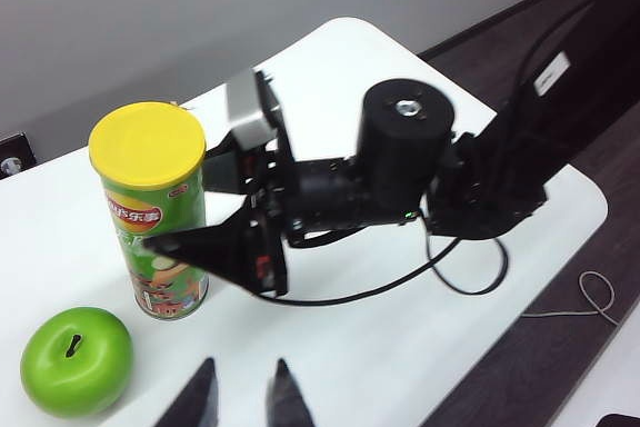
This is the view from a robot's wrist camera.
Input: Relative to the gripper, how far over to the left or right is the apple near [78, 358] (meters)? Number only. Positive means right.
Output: -0.152
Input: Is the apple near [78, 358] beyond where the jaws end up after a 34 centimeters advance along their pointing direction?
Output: no
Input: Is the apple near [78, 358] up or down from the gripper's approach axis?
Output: down
